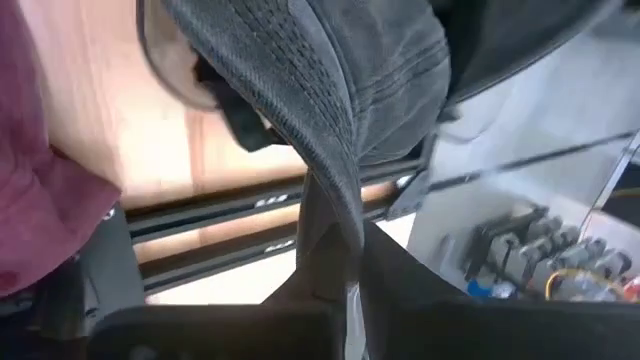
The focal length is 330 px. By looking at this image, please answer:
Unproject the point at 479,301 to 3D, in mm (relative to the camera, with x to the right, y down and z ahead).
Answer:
(19, 14, 38)

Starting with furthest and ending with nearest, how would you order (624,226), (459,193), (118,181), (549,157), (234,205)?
1. (624,226)
2. (549,157)
3. (459,193)
4. (234,205)
5. (118,181)

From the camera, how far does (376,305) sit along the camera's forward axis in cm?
7.2

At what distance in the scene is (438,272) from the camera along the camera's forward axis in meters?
2.607

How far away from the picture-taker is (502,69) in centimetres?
22.9

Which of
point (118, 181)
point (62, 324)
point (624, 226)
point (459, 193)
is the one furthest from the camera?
point (624, 226)

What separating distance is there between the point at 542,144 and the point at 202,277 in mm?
2970

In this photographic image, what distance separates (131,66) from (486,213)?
2891mm

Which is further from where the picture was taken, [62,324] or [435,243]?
[435,243]

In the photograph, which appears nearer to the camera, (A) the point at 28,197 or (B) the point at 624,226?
(A) the point at 28,197

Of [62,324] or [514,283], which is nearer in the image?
[62,324]

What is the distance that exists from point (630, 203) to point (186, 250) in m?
4.851

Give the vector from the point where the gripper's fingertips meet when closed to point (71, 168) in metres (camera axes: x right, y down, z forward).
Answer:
(-0.152, -0.026, 0.076)

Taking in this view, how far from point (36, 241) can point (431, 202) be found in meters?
2.181

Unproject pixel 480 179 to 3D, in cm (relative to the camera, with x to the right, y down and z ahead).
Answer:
(117.7, -2.0, 233.2)

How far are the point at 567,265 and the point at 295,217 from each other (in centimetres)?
282.1

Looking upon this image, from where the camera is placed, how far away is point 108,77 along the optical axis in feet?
0.650

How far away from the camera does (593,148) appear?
122.86 inches

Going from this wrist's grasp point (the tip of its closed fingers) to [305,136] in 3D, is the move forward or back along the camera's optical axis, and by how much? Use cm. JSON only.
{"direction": "back", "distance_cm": 2.6}

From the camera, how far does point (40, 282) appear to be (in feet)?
0.595

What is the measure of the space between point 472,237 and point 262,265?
277.5cm

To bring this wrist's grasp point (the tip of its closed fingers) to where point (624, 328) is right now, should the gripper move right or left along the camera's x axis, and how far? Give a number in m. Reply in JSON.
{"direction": "right", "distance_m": 0.023}

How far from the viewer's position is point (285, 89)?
3.33 inches

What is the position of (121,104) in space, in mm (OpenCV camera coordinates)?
(-127, -50, 208)

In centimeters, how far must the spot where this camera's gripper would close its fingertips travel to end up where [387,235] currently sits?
1.9

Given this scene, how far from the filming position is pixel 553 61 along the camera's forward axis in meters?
2.080

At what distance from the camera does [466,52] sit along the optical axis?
0.232m
